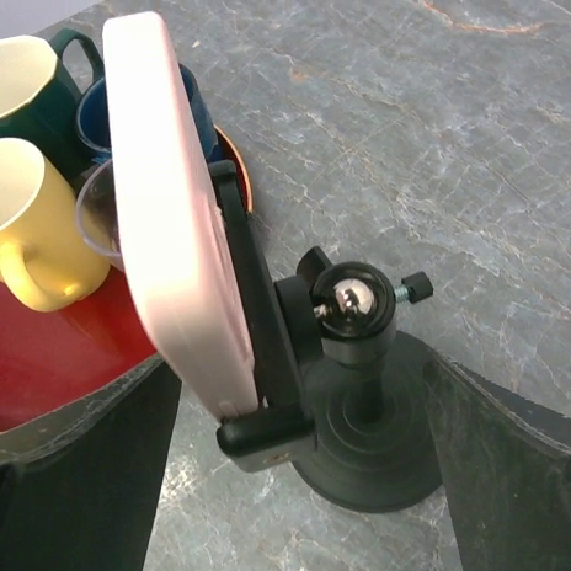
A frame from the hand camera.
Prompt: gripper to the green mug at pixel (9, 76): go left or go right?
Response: Pretty sure it's left.

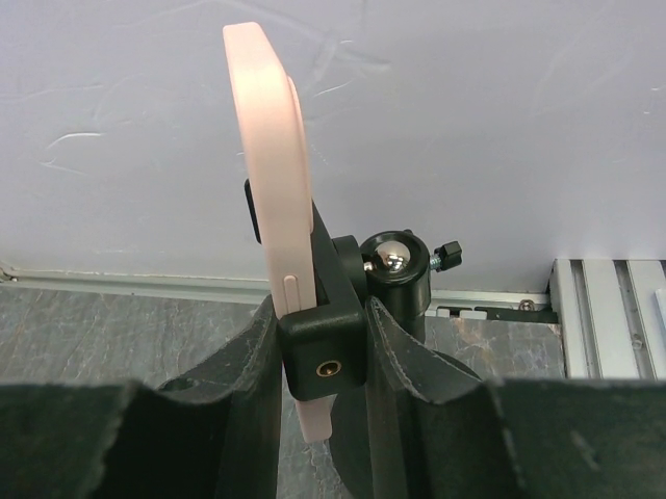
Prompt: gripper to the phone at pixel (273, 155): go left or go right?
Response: Pretty sure it's left.

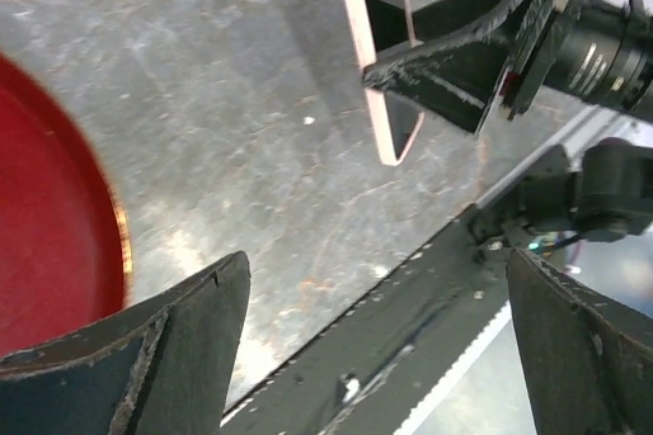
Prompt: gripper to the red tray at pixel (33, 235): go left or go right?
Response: Pretty sure it's left.

